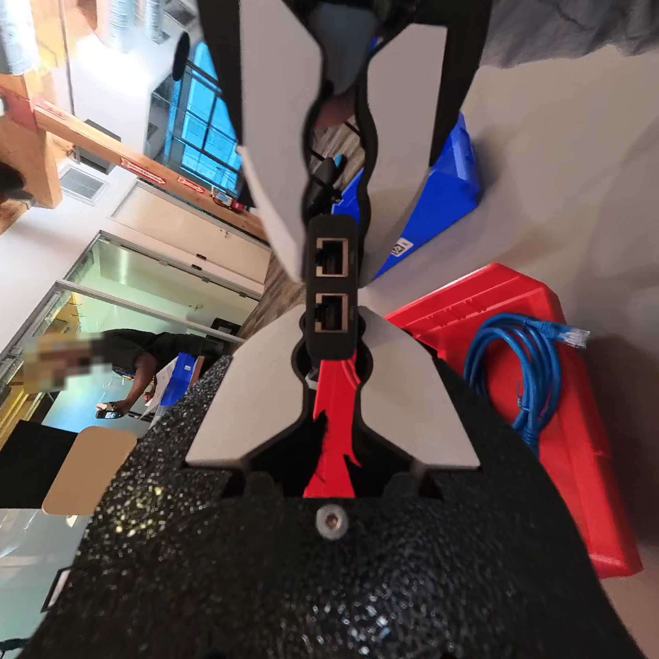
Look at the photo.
<question>i need the depth for the spot at (x=165, y=305)
(in millimetres) A rough figure will do.</question>
<answer>4799</answer>
<question>what is distance of the bench located at (x=570, y=196) to the camera
(in millimetres) A rough figure will do.</question>
<answer>307</answer>
<question>Say how far the spot at (x=13, y=198) is from the black two-port adapter located at (x=332, y=285). (in millimetres) A rough figure will do.</question>
<answer>5132</answer>
<question>How far is the spot at (x=13, y=198) from where the picture was taken in millimetres? A rough figure will do.</question>
<answer>3265</answer>
<question>How far is the black two-port adapter located at (x=332, y=285) from where the picture was taken in millimetres? A rough figure will do.</question>
<answer>98</answer>
<question>Tell me how far into the scene the spot at (x=511, y=171) sits, measured from the camera. (in millimetres) A rough figure will do.</question>
<answer>386</answer>
